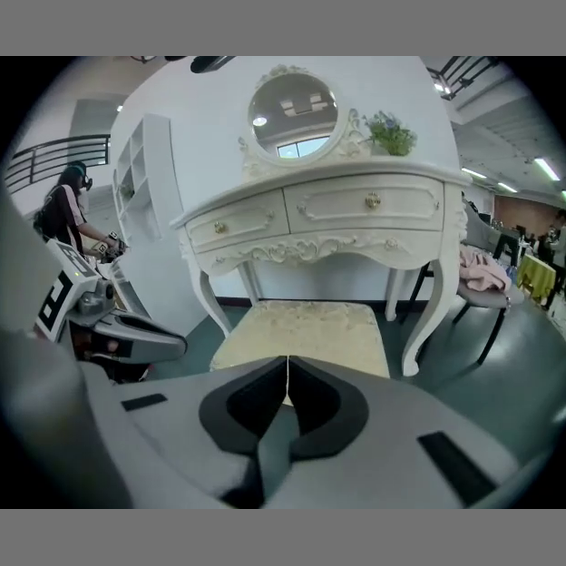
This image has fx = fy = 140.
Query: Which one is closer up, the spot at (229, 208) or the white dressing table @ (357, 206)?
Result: That would be the white dressing table @ (357, 206).
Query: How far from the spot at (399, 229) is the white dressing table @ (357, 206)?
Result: It comes to 4.2 inches.
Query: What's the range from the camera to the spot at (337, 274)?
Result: About 31.1 inches from the camera.
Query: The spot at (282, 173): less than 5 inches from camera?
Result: No
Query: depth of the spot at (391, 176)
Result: The spot at (391, 176) sits about 7.6 inches away.
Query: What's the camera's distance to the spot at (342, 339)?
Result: Depth: 9.8 inches.
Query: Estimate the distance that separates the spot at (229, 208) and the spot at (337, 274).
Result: Straight line: 26.4 inches.
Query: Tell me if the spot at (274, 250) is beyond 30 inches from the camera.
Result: No
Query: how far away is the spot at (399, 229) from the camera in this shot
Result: Depth: 9.3 inches.
